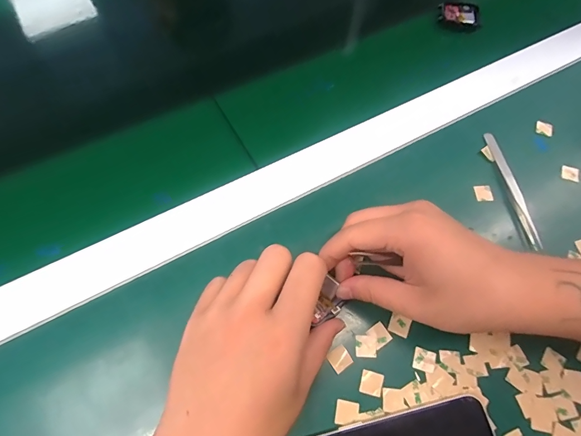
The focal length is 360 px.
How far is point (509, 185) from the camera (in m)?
0.32
